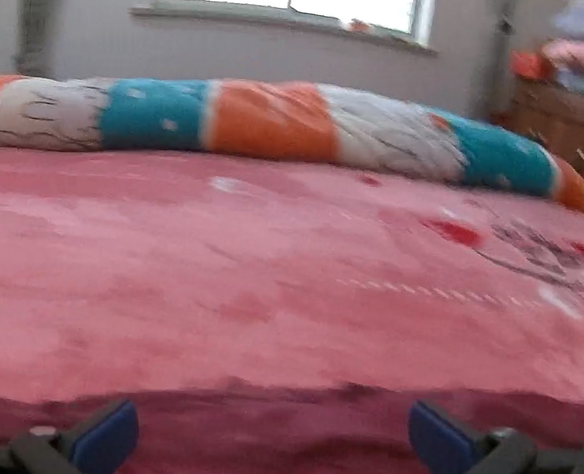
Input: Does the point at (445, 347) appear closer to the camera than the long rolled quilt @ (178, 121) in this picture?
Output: Yes
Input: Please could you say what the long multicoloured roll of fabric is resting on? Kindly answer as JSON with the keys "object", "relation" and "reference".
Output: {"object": "long multicoloured roll of fabric", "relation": "on", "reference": "pink patterned cover"}
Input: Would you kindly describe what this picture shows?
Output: It shows a bed-like surface with a pink patterned cover and a long roll of orange, teal and white fabric across its far side, with a wall and a window behind and parts of a gripper at the bottom edge.
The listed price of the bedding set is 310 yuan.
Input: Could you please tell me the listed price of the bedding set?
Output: The listed price of the bedding set is 310 yuan.
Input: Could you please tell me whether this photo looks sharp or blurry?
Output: The photo looks rather blurry, with soft edges and little fine detail.
